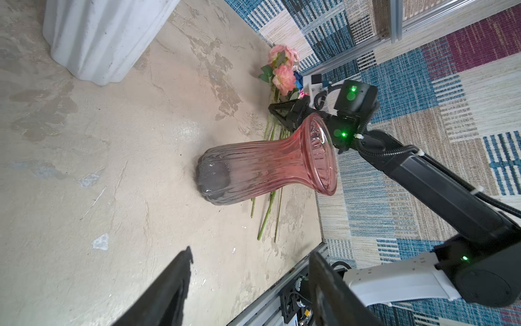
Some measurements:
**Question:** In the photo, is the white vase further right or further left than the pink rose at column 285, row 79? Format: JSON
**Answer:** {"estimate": "left"}

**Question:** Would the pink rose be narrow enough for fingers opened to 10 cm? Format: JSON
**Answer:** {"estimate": true}

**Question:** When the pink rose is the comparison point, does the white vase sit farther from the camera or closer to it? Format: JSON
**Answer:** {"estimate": "closer"}

